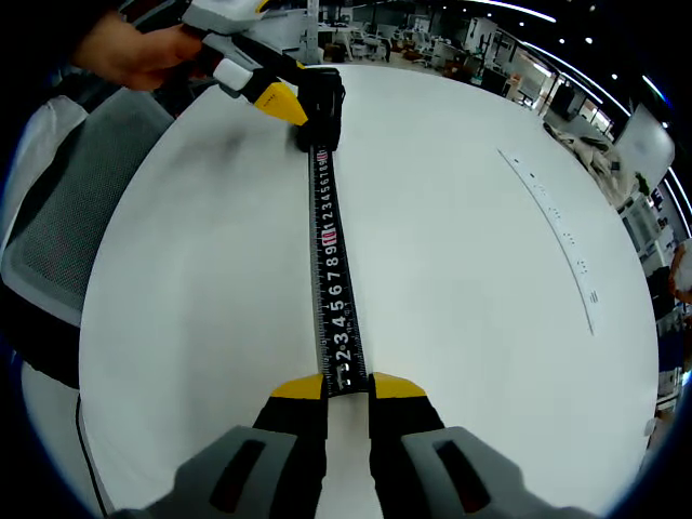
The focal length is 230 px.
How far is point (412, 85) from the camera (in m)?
0.38
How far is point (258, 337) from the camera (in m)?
0.13
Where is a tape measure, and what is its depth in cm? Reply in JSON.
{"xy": [340, 346], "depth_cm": 12.4}
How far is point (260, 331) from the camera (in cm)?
13.5
